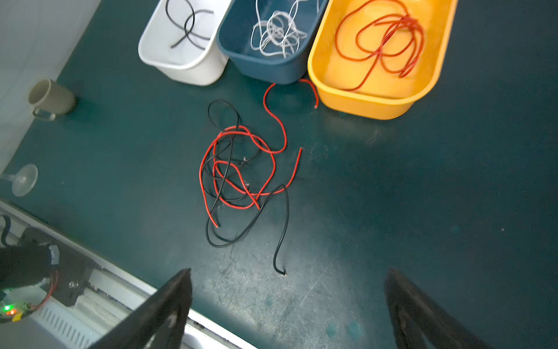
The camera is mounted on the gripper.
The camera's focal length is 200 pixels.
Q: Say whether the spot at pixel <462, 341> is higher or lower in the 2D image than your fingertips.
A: In the 2D image, the spot at pixel <462, 341> appears lower than the fingertips.
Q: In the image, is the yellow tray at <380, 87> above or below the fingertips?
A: The yellow tray at <380, 87> appears above the fingertips in the image.
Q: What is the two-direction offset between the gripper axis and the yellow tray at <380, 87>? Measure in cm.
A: To line the gripper up with the yellow tray at <380, 87> in its own frame, it should move 15 centimetres to the right and 5 centimetres up.
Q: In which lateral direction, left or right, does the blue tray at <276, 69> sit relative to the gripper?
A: To reach the blue tray at <276, 69>, the hand has to go left.
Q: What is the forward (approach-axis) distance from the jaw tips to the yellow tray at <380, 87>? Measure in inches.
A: Along where the gripper points, the separation between its tips and the yellow tray at <380, 87> is 10 inches.
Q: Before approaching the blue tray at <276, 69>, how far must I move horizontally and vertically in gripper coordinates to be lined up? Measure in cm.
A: In the end effector's frame, pointing the fingers straight at the blue tray at <276, 69> calls for a shift of 1 centimetre to the left and 8 centimetres up.
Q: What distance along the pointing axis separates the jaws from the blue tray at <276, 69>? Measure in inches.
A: Moving straight along its axis, the tool tip reaches the level of the blue tray at <276, 69> after 11 inches.
